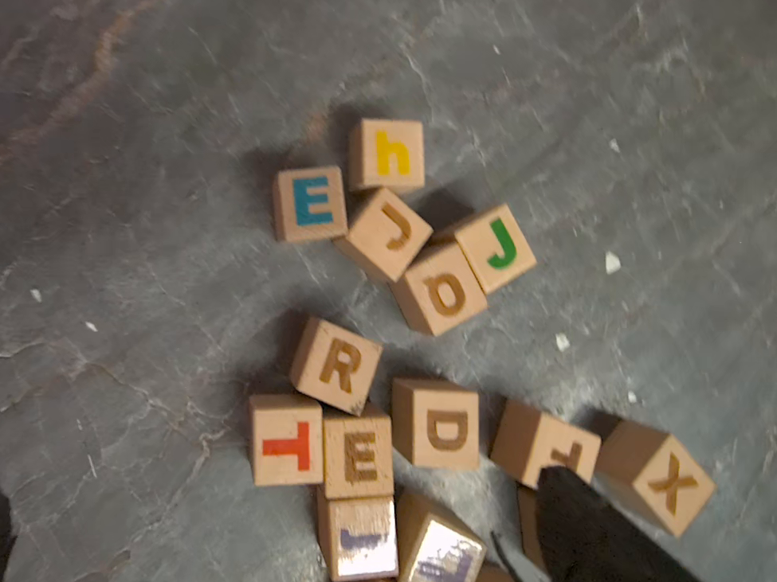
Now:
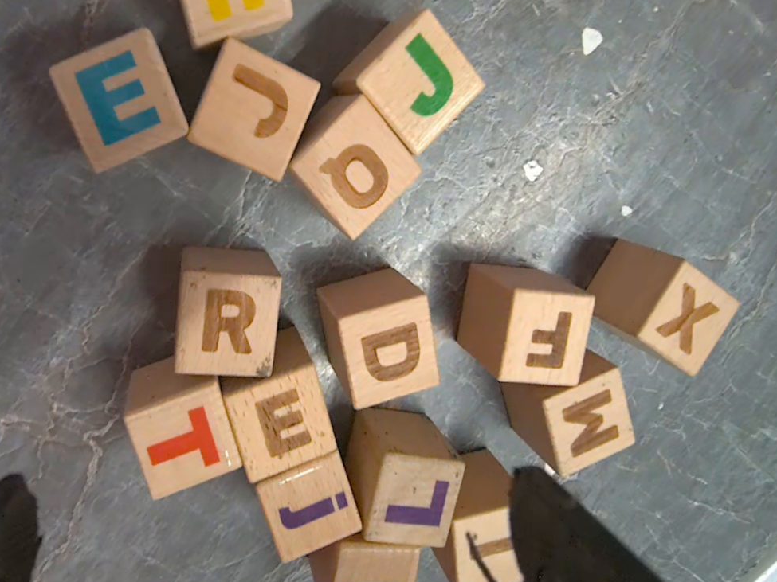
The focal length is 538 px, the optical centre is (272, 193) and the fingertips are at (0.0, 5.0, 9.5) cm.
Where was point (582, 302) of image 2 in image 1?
[591, 440]
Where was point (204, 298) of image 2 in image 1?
[330, 341]
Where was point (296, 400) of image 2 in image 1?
[373, 441]
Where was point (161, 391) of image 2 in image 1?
[280, 402]
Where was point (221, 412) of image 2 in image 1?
[319, 432]
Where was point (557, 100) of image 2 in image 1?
[584, 297]
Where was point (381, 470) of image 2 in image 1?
[422, 526]
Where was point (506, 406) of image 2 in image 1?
[522, 532]
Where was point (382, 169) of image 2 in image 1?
[462, 295]
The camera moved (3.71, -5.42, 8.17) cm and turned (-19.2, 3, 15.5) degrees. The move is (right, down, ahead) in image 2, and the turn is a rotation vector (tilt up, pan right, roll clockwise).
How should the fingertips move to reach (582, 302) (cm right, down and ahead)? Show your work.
Match in image 1: (591, 440)
Lens distortion: small, but non-square pixels can throw off triangulation
Estimated depth ≈ 17.6 cm
Right of the camera ≈ 10.2 cm
Down from the camera ≈ 3.3 cm
From the fingertips = (right, down, depth) − fingertips = (10.2, 3.3, 17.6) − (0.0, 5.0, 9.5) = (10.2, -1.7, 8.1) cm
Between the fingers? no
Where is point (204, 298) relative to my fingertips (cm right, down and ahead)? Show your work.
Match in image 1: (330, 341)
Lens distortion: small
With the camera's turn undone = (330, 341) rotated by (19.2, -3, -15.5) degrees = (313, 143)
Parallax in y = 143 − 298 = -155 px
Pixels from centre = 143 − 193 = -50 px
Depth = (focal length × move down − pixels from centre × move ahead) ÷ parallax = (538 × (-5.42) − (-50) × 8.17) ÷ (-155) = (-2915.96 − (-408.5)) ÷ (-155) = -2507.46 ÷ (-155) = 16.2 cm
Right of the camera ≈ -2.0 cm
Down from the camera ≈ 2.9 cm
From the fingertips = (right, down, depth) − fingertips = (-2.0, 2.9, 16.2) − (0.0, 5.0, 9.5) = (-2.0, -2.1, 6.7) cm
Between the fingers? no
